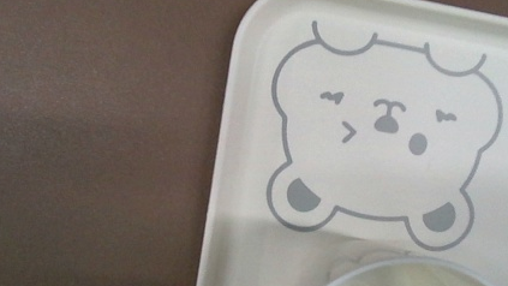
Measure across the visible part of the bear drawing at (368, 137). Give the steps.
True span ~ 9.1 cm
Edges: (279, 121), (480, 158)
Apparent span = sqrt((480 - 279)**2 + (158 - 121)**2) = 204 px
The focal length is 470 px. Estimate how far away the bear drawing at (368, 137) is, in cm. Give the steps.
Distance from the camera = focal length * true span / apparent span = 470 * 9.1 / 204 = 21.0 cm
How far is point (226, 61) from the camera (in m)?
0.201
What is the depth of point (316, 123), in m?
0.202
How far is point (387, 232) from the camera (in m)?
0.208
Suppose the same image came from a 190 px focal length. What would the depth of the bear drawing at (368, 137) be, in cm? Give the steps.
Distance from the camera = focal length * true span / apparent span = 190 * 9.1 / 204 = 8.5 cm
